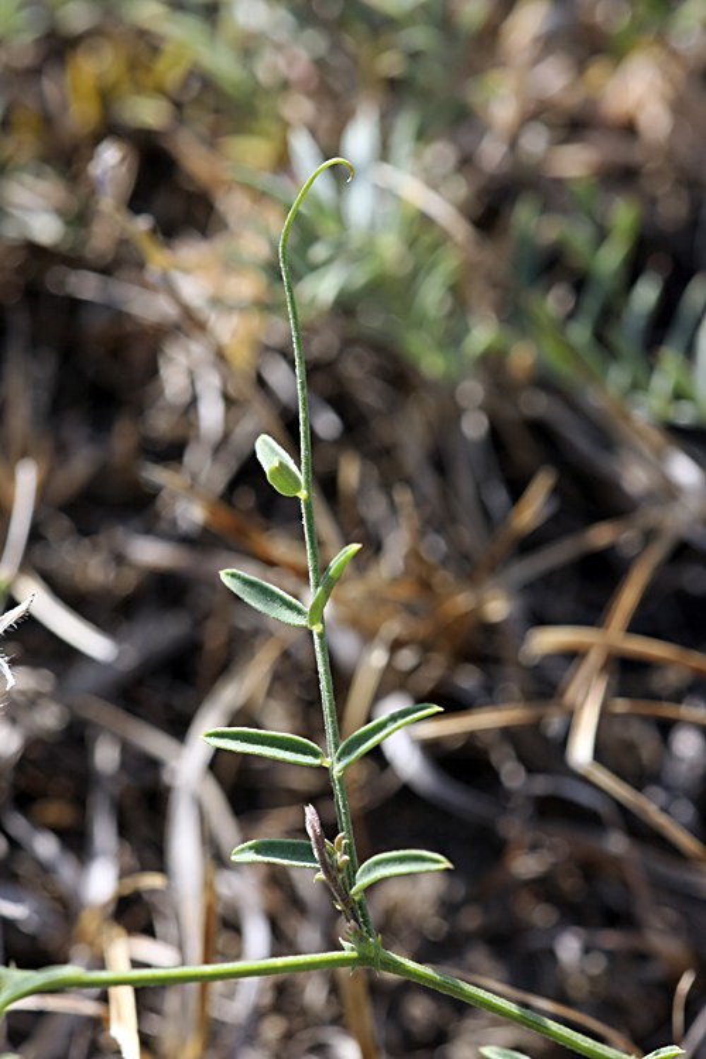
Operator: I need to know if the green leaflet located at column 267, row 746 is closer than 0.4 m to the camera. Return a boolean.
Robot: true
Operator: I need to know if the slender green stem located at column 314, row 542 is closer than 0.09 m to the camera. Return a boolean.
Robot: false
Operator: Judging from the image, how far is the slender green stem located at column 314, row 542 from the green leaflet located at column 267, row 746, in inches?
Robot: approx. 1.0 in
